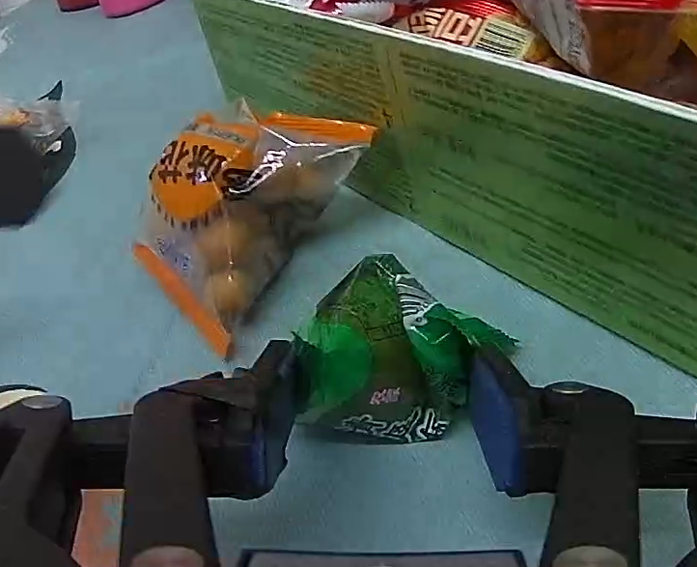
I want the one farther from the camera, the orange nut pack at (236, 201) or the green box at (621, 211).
the orange nut pack
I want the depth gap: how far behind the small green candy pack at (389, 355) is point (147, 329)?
8.4 cm
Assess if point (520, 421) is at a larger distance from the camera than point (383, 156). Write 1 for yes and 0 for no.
0
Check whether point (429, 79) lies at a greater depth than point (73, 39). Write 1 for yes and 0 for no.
0
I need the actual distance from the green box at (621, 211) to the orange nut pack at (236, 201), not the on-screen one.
10.7 cm
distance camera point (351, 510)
15.5 cm
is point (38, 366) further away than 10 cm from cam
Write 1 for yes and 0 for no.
1
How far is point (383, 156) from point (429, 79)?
4.6 cm
